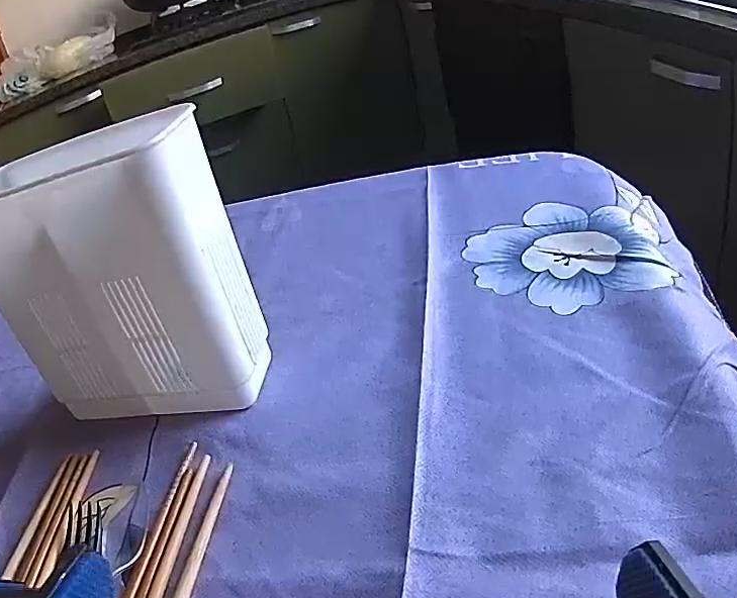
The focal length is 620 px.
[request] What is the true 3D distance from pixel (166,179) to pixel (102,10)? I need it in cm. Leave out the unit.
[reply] 215.6
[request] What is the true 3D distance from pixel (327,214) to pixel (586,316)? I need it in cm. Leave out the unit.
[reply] 25.3
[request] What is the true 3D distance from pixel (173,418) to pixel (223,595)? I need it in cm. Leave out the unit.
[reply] 12.9
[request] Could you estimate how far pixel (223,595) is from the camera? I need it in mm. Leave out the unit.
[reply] 237
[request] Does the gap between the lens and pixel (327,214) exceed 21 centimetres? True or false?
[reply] true
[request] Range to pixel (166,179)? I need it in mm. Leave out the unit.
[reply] 259
